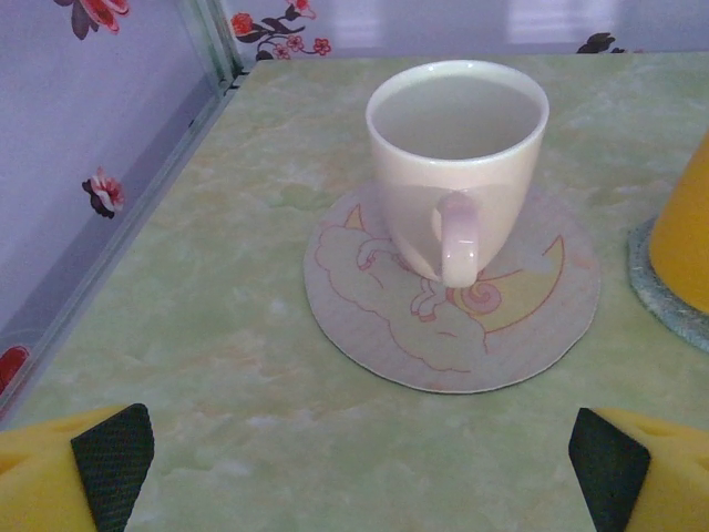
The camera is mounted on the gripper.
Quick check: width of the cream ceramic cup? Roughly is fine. 3 inches.
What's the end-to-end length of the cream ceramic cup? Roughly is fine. 4 inches.
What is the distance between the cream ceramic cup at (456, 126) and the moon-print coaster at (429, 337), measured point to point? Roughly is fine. 5 inches.
